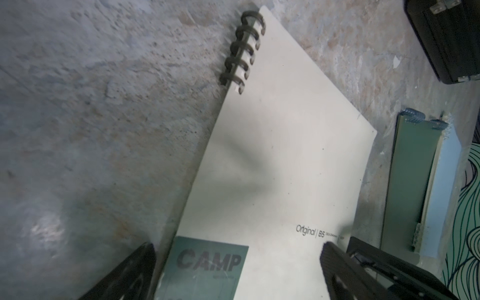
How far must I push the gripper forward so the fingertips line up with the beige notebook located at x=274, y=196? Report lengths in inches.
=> 1.8 inches
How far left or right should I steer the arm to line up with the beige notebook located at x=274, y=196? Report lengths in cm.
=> right: 3.0 centimetres
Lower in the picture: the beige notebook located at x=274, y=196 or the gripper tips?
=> the gripper tips
